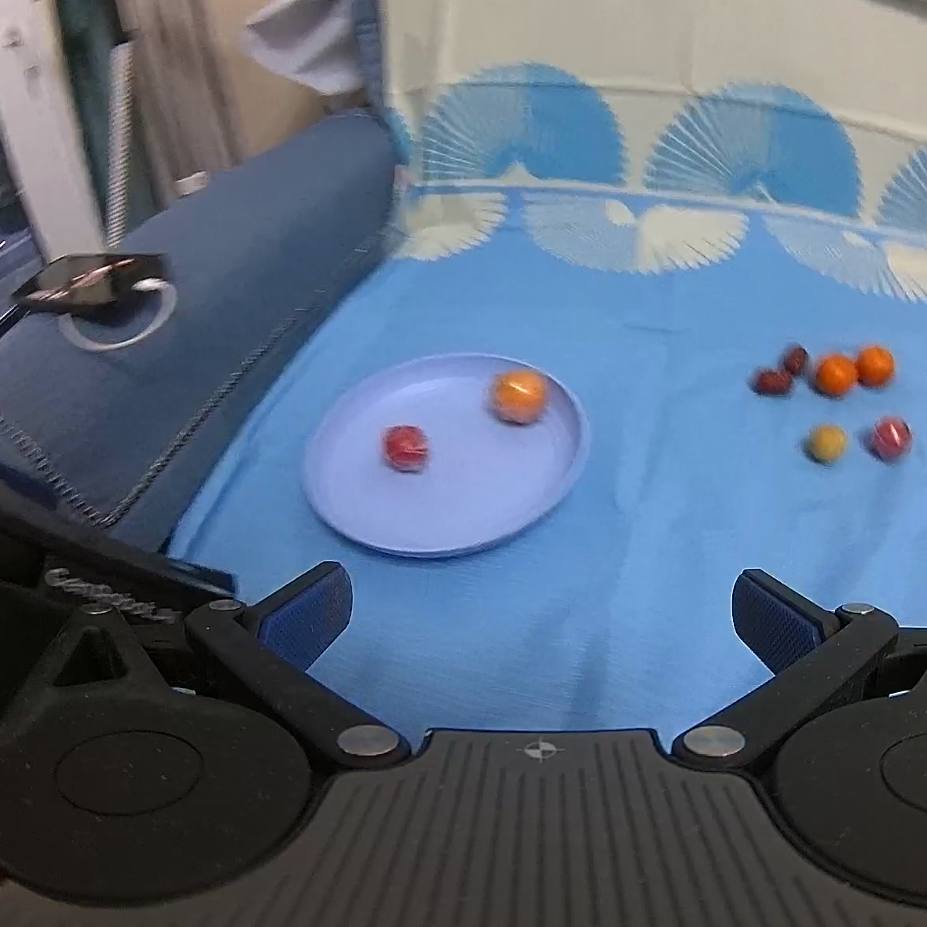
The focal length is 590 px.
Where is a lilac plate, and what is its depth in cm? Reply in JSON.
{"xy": [548, 471], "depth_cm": 40.0}
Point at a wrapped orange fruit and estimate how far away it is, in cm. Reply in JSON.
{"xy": [518, 395], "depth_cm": 42.3}
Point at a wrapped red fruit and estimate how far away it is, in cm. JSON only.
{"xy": [407, 446], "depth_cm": 39.9}
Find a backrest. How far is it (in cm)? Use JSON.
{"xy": [705, 63], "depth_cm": 58.5}
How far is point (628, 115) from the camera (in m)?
0.640
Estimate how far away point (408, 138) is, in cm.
69.6
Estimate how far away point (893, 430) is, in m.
0.378
